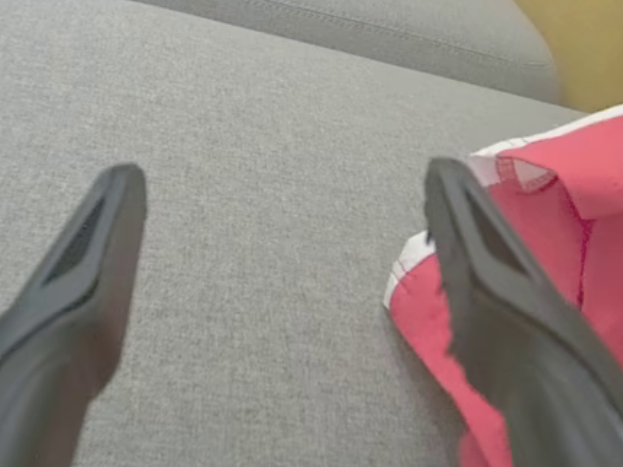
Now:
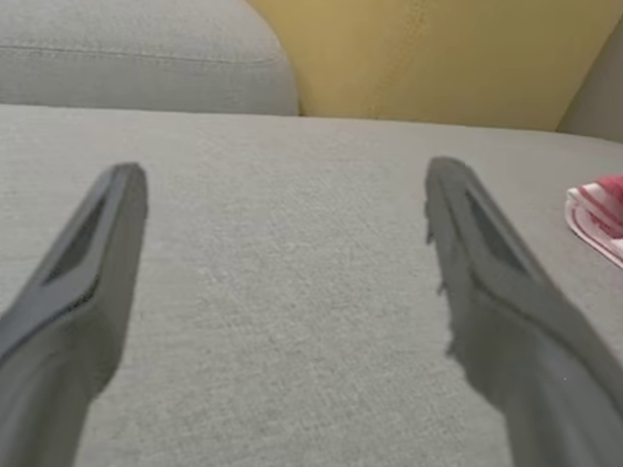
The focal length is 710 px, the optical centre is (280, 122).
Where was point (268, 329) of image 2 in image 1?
hidden
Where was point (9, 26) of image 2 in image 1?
[345, 3]
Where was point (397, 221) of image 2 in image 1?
out of view
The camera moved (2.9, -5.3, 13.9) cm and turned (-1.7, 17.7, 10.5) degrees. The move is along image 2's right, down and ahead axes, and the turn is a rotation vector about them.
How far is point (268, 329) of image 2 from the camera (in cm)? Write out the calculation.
Same point in image 1: hidden, so can't triangulate
Estimated depth: about 25.8 cm
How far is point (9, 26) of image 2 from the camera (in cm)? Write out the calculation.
Same point in image 1: (345, 3)
Lens distortion: small
Without the rotation = (345, 3) rotated by (1.7, -17.7, -10.5) degrees = (98, -12)
Disparity in x = 98 - 9 = 89 px
Pixels from centre = 98 - 280 = -182 px
Depth = (focal length * move right - pixels from centre * move ahead) / disparity = (710 * 2.9 - (-182) * 13.9) / 89 = (2059 - (-2529.8)) / 89 = 4588.8 / 89 = 51.6 cm
